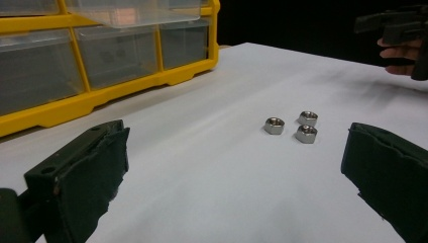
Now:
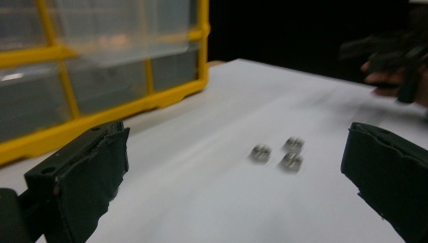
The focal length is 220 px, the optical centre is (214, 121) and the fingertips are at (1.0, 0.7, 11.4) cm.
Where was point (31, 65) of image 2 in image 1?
[42, 32]
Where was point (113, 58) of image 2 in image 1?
[124, 25]
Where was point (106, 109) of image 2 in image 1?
[116, 84]
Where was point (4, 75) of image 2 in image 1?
[13, 40]
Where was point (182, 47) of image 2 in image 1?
[194, 17]
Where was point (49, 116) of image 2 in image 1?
[61, 89]
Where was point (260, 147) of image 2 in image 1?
[272, 120]
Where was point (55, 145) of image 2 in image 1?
[67, 117]
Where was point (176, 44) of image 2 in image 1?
[187, 15]
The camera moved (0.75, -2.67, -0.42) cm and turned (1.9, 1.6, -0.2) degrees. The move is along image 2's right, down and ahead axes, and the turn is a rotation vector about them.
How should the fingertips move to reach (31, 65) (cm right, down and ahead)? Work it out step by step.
Match in image 1: (42, 32)
Lens distortion: small
With the camera's turn undone = (42, 32) rotated by (-1.9, -1.6, 0.2) degrees = (35, 38)
Shift in y = 38 - 65 = -27 px
Pixels from centre = 38 - 121 = -83 px
Depth = (focal length · move down - pixels from centre · move ahead) / shift = (220 · (-2.67) - (-83) · (-0.42)) / (-27) = (-587.4 - 34.86) / (-27) = -622.26 / (-27) = 23.0 cm
Right of the camera ≈ -19.3 cm
Down from the camera ≈ -6.0 cm
From the fingertips = (right, down, depth) - fingertips = (-19.3, -6.0, 23.0) - (1.0, 0.7, 11.4) = (-20.3, -6.7, 11.6) cm
Between the fingers? no
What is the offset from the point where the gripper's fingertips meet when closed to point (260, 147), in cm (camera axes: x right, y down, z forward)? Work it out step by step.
Match in image 1: (272, 120)
Lens distortion: small
With the camera's turn undone = (272, 120) rotated by (-1.9, -1.6, 0.2) degrees = (265, 127)
Shift in y = 127 - 147 = -20 px
Pixels from centre = 127 - 121 = 6 px
Depth = (focal length · move down - pixels from centre · move ahead) / shift = (220 · (-2.67) - 6 · (-0.42)) / (-20) = (-587.4 - (-2.52)) / (-20) = -584.88 / (-20) = 29.2 cm
Right of the camera = (x - centre x) · depth / focal length = (260 - 214) · 29.2 / 220 = 6.1 cm
Down from the camera = (y - centre y) · depth / focal length = (147 - 121) · 29.2 / 220 = 3.5 cm
From the fingertips = (right, down, depth) - fingertips = (6.1, 3.5, 29.2) - (1.0, 0.7, 11.4) = (5.1, 2.8, 17.8) cm
Between the fingers? no
